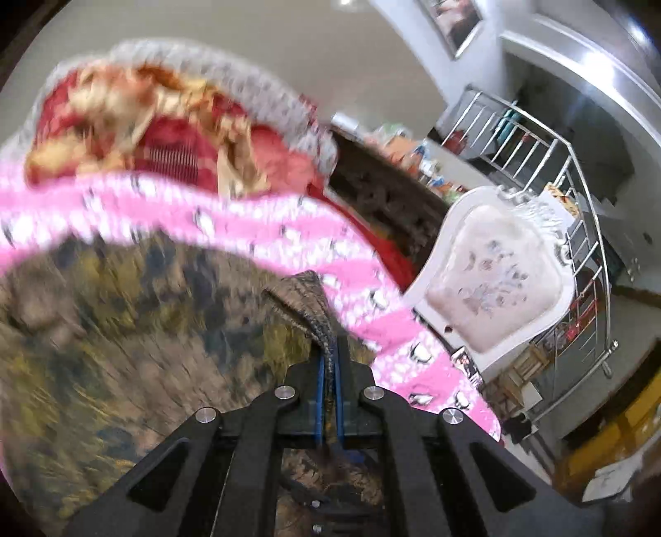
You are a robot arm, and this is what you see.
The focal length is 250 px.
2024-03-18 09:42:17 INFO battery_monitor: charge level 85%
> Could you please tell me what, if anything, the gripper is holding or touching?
The gripper is pinching a piece of dark, camouflage-like patterned fabric.
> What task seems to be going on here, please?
The gripper seems to be handling a piece of fabric, perhaps to fold or arrange it.
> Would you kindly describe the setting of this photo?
It looks like a room in a home, with fabrics spread out in front of the gripper and a metal railing in the background.
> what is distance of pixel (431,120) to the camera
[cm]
Around 180.5 centimeters.
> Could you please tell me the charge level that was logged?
85%
